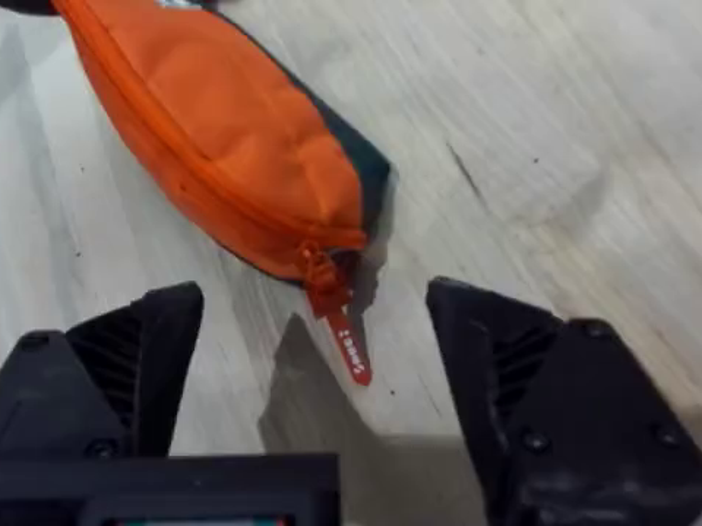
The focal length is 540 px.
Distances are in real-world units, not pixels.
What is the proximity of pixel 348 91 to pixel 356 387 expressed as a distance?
0.149 metres

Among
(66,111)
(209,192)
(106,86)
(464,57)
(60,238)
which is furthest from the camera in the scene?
(66,111)

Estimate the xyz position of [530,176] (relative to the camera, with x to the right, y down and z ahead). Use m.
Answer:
(0.075, -0.037, 0.231)

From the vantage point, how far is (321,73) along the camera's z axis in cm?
28.3

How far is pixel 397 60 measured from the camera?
0.267m

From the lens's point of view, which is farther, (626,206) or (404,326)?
(404,326)

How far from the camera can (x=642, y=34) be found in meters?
0.226

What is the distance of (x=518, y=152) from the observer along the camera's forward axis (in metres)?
0.235

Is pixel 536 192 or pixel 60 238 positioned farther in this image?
pixel 60 238

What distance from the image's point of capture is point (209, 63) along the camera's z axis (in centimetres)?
21.5

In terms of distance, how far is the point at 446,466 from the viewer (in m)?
0.220

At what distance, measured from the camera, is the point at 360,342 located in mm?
245

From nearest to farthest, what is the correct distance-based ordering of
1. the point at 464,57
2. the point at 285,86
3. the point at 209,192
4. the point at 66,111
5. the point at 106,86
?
1. the point at 209,192
2. the point at 106,86
3. the point at 285,86
4. the point at 464,57
5. the point at 66,111

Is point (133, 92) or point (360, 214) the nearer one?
point (133, 92)

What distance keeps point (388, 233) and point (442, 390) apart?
7.4 centimetres

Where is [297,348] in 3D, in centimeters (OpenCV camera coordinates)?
(-2.6, 4.1, 25.7)

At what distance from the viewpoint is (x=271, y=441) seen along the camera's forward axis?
0.252 m

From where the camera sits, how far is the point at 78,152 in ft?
1.140

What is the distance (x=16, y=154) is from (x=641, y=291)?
1.315ft

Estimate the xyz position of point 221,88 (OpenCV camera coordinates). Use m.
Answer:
(-0.052, -0.070, 0.209)

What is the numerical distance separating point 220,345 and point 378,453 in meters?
0.098

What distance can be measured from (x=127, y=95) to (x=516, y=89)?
0.164 meters

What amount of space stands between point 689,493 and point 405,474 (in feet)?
0.456
